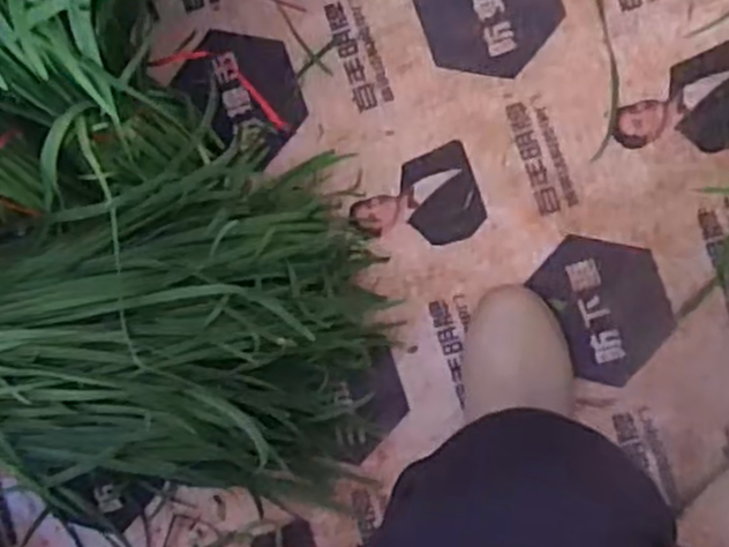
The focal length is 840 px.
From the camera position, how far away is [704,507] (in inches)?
28.67

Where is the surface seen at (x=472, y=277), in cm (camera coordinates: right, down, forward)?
(9.3, 0.3, 74.5)

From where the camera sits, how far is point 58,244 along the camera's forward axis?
0.688m

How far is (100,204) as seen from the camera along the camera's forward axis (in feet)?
2.188

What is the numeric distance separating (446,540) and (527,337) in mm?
390

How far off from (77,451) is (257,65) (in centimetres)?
37.8

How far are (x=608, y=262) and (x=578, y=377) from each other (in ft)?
0.335

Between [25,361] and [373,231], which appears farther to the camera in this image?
[373,231]

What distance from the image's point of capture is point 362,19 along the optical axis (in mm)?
733

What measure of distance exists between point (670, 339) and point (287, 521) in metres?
0.368

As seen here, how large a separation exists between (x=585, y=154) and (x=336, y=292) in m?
0.241

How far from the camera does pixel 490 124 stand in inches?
28.83

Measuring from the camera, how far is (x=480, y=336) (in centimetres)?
73.0

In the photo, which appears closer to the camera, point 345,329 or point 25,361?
point 25,361

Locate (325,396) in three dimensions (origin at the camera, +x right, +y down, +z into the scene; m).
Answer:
(-0.036, 0.107, 0.738)

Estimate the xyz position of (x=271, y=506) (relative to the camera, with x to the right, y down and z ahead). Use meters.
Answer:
(-0.085, 0.208, 0.755)

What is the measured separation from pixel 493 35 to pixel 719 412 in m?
0.370

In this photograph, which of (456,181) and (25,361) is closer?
(25,361)

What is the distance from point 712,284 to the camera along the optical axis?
725 millimetres

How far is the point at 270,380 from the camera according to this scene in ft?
2.329

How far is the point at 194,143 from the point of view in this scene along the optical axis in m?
0.684
